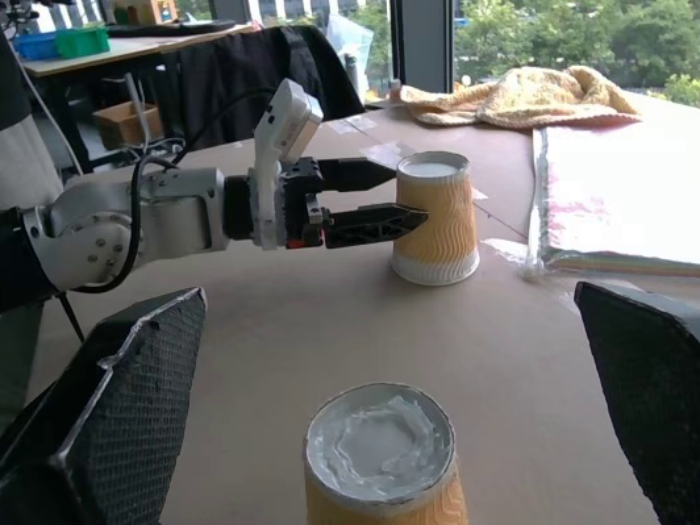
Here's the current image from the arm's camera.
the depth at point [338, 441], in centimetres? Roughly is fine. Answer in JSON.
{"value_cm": 19}
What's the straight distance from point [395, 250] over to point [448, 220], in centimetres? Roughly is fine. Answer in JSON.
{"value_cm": 5}
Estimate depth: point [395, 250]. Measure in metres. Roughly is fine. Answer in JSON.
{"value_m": 0.39}
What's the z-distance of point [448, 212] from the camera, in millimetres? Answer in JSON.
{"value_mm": 366}
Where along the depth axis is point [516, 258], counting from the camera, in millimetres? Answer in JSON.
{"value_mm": 418}
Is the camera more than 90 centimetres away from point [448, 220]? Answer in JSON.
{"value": false}
